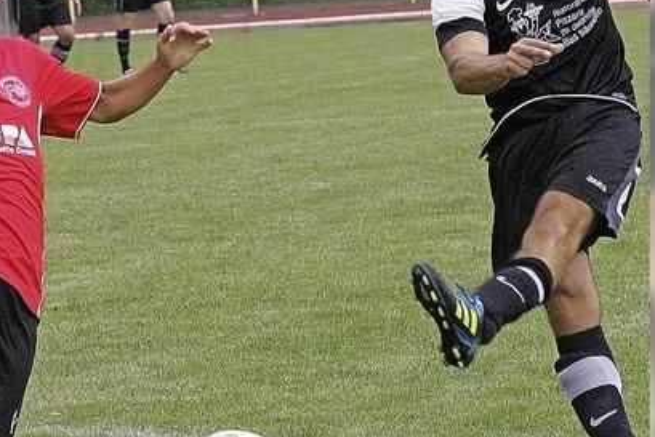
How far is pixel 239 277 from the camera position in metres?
16.1

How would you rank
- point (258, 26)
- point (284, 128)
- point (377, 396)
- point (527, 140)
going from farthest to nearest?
point (258, 26), point (284, 128), point (377, 396), point (527, 140)

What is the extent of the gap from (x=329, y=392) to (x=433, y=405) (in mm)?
580

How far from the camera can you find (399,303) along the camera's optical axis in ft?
48.7

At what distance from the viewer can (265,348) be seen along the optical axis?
1328cm

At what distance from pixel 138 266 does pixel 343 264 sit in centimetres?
118

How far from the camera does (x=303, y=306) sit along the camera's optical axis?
48.5 ft

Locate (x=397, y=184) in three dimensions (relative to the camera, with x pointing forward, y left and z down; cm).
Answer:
(2103, -46, -22)

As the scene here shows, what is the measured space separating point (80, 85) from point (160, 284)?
6638mm

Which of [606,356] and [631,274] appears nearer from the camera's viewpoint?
[606,356]

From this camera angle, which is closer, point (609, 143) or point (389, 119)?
point (609, 143)

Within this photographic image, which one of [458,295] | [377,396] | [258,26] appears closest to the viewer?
[458,295]

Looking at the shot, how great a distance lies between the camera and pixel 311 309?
577 inches

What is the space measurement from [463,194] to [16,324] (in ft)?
38.1

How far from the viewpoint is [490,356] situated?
42.3ft

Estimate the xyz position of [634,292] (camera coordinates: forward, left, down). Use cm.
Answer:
(1491, -141, 34)

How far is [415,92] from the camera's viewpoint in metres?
31.3

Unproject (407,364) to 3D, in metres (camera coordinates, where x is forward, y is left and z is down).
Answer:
(12.71, -0.31, 0.57)

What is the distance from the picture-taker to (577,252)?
913 cm

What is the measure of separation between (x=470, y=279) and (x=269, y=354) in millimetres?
2788

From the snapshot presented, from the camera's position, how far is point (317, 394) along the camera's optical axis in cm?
1187

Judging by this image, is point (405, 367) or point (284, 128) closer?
point (405, 367)

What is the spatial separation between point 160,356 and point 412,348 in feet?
3.40
